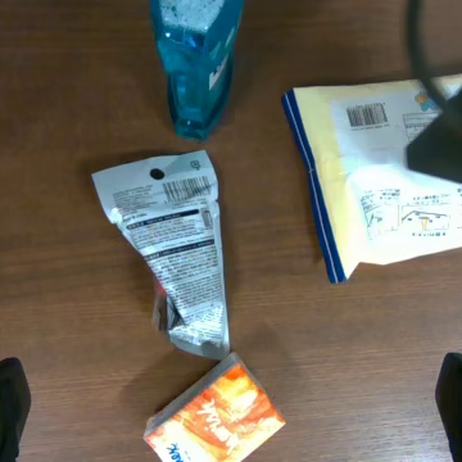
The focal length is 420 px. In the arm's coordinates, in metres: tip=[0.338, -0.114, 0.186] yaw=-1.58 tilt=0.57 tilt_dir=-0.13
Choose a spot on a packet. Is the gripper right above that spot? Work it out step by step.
Packet: at (159, 190)
Going straight down, the gripper lands at: (212, 313)
Error right in the picture ≈ -0.035 m
Error up in the picture ≈ 0.078 m
Picture right, in the arm's axes = (cos(yaw), sin(yaw)) = (cos(-1.58), sin(-1.58)) = (-0.009, -1.000)
Picture up, in the arm's axes = (-sin(yaw), cos(yaw)) = (1.000, -0.009)
Move = error right * picture right + error up * picture up = -0.035 * (-0.009, -1.000) + 0.078 * (1.000, -0.009) = (0.078, 0.034) m
Goal = tip + move = (0.338, -0.114) + (0.078, 0.034) = (0.416, -0.080) m
Length of the move = sqrt(0.078^2 + 0.034^2) = 0.085 m
Lined up (within 0.02 m)? 0.085 >= 0.02, so no
